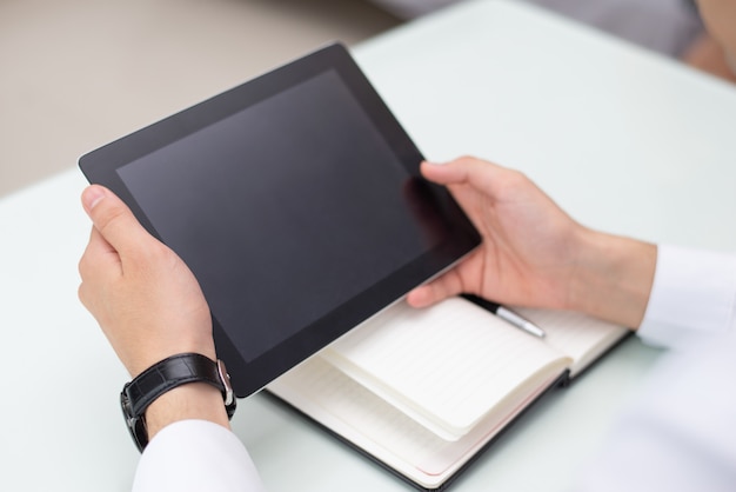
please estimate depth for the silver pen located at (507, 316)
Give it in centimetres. 100.0 cm or so.
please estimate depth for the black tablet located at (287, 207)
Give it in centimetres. 93.7 cm or so.
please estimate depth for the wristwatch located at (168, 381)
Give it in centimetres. 82.6 cm or so.
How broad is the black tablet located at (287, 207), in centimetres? roughly 25.0 cm
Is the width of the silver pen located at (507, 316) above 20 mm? nope
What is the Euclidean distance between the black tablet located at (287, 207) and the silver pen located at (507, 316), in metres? approx 0.187 m
